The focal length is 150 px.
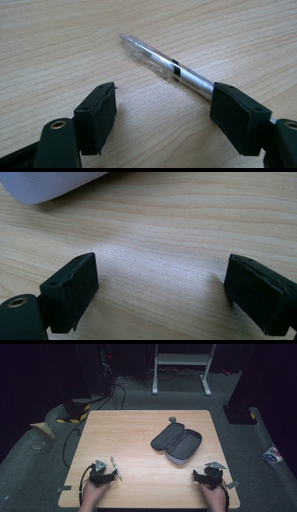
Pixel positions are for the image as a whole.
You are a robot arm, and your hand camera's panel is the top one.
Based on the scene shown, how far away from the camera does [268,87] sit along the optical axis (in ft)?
0.38

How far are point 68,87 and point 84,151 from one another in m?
0.07

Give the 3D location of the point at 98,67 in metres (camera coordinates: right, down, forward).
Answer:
(-0.042, -0.014, 0.126)

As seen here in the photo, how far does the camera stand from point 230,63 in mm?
128

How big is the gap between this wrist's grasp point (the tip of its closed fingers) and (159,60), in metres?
0.03

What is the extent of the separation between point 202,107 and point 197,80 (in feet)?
0.07

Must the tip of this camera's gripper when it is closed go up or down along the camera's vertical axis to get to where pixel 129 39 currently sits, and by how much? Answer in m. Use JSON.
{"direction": "up", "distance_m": 0.046}

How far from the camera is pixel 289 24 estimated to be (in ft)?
0.49

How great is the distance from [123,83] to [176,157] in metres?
0.06

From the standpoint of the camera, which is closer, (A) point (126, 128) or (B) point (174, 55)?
(A) point (126, 128)

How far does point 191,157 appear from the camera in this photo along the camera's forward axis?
92 mm

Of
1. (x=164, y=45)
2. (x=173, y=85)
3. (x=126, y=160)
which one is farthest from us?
(x=164, y=45)

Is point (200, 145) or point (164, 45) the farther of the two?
point (164, 45)

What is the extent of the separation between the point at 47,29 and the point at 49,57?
0.04 metres

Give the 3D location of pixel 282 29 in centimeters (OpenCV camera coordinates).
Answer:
(13.1, -5.3, 14.7)

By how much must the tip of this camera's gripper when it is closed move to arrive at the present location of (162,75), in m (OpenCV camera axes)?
(0.002, -0.014, 0.008)

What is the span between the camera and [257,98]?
4.38 inches

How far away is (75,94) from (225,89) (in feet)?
0.33

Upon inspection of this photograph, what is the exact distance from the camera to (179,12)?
162 millimetres

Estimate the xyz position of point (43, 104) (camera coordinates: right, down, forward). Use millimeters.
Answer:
(-76, 15, 110)

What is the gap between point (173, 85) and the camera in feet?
0.38

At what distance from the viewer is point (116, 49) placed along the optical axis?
136 millimetres

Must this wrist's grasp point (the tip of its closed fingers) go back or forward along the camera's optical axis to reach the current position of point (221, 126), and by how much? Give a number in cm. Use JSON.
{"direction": "back", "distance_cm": 2.8}

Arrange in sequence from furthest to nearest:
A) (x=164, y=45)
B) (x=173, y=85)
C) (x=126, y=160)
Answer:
(x=164, y=45)
(x=173, y=85)
(x=126, y=160)

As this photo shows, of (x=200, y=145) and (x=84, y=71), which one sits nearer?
(x=200, y=145)

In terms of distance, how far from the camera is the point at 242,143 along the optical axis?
0.07 meters

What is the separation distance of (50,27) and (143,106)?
0.13 meters
